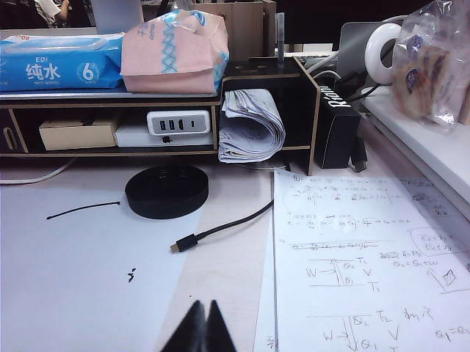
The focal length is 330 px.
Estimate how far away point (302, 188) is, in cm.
42.9
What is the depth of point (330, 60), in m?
0.66
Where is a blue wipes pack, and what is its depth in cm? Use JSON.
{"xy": [70, 61], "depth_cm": 39.0}
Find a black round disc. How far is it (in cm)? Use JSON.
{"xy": [162, 192], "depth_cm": 40.4}
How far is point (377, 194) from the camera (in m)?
0.41
